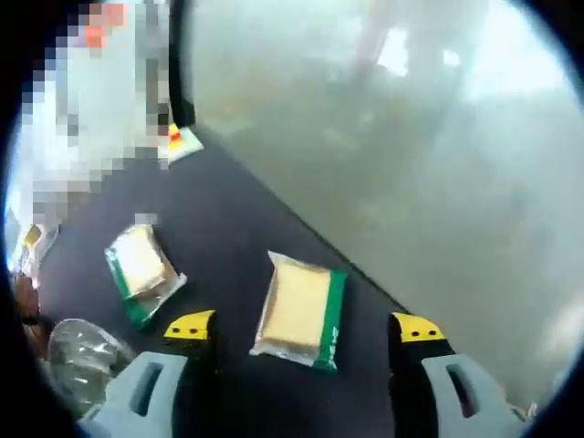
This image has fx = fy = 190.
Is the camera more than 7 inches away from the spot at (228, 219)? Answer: Yes
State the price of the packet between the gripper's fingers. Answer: Can't tell from the photo.
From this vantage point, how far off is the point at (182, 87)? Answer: Looks like 14.8 inches.
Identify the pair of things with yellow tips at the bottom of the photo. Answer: They are the fingers of the gripper.
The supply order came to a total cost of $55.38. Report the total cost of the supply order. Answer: The supply order cost $55.38 in total.
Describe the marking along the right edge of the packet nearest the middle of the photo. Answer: It has a green strip with small pale markings on it.
